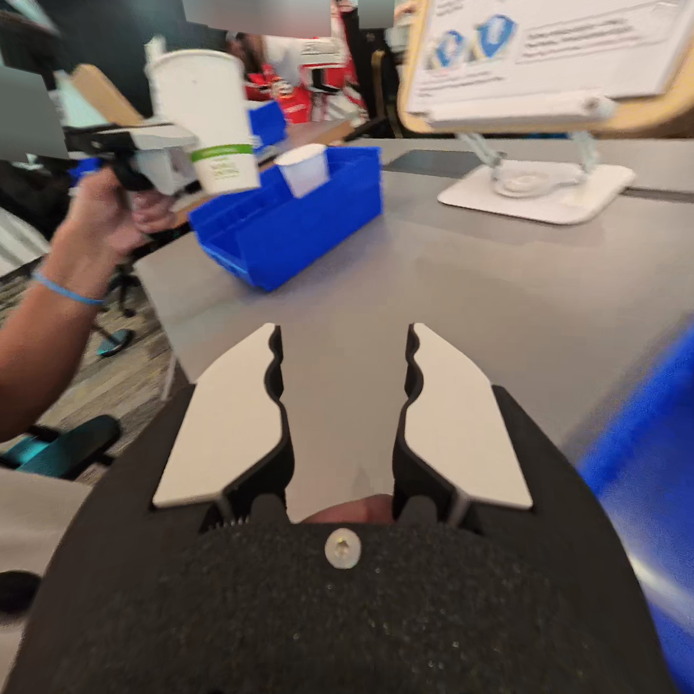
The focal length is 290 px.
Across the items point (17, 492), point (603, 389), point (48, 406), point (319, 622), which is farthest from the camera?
point (48, 406)

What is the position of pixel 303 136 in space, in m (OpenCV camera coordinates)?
(-0.139, -0.680, 0.939)

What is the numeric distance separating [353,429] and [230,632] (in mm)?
229

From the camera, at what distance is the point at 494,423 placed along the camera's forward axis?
7.8 cm

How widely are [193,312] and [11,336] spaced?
0.207 meters

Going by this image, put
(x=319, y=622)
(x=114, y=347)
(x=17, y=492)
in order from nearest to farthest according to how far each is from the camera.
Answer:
1. (x=319, y=622)
2. (x=17, y=492)
3. (x=114, y=347)

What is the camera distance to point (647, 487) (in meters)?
0.184

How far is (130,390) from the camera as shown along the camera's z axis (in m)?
1.586

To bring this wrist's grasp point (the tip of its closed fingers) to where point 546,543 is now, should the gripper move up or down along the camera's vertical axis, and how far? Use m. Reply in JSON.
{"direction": "down", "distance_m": 0.046}

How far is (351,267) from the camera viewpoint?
1.465 ft

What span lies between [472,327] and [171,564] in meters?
0.311

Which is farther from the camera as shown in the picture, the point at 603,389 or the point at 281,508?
the point at 603,389

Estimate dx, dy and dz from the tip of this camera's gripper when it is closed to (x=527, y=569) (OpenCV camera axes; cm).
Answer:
(3.0, 4.6, -9.6)

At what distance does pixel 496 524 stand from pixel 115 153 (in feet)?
1.435

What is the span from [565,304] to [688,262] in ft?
0.408

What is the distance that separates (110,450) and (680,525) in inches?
69.42

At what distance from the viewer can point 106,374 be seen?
1744mm

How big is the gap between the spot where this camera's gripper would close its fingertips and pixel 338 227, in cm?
38.8

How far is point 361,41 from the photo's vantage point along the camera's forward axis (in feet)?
4.033

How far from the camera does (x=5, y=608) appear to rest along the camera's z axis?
19.1 cm

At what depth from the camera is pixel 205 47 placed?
297.4 cm

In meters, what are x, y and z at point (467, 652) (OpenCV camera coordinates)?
(0.016, 0.041, 0.039)

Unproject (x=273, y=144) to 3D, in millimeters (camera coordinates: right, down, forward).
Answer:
(-250, -689, 988)

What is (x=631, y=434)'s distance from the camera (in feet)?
0.651

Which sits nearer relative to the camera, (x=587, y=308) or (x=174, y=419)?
(x=174, y=419)

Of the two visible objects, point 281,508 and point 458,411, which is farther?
point 458,411

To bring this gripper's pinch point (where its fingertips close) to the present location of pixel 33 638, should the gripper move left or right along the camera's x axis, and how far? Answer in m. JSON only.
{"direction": "left", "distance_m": 0.045}
